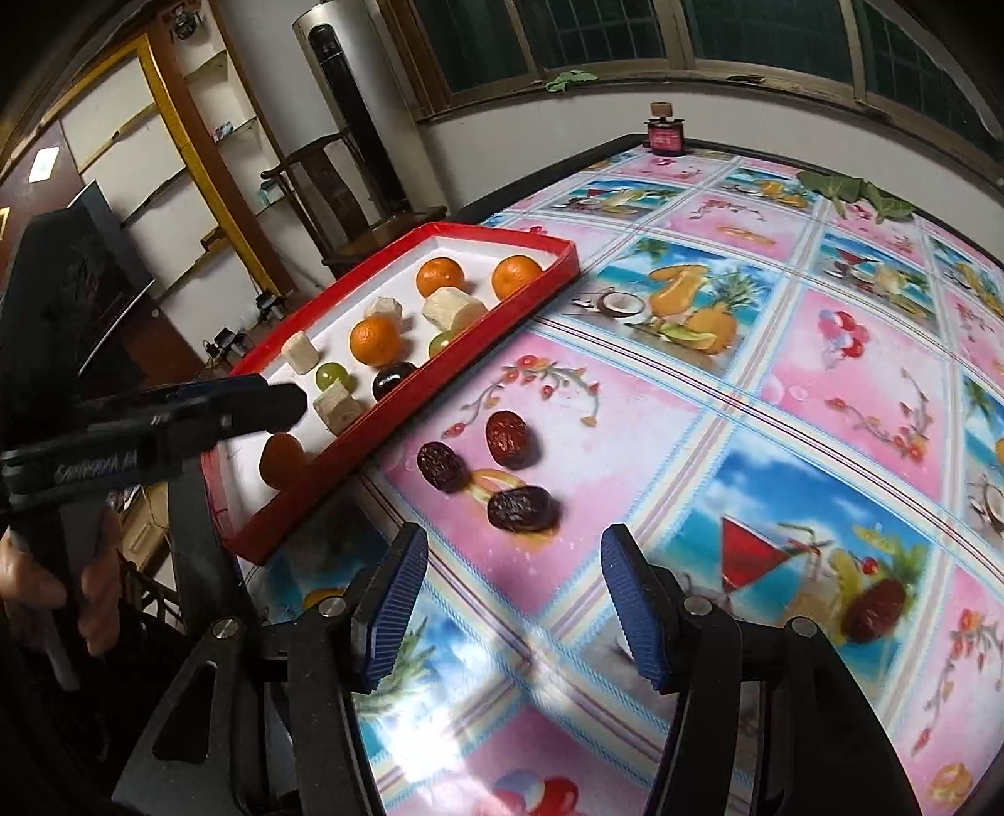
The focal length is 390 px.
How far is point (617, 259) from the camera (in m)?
0.275
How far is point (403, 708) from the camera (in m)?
0.123
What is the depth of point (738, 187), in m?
0.332
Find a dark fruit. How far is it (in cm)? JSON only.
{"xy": [440, 466], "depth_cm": 17.6}
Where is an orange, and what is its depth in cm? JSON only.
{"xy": [437, 273], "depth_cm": 26.4}
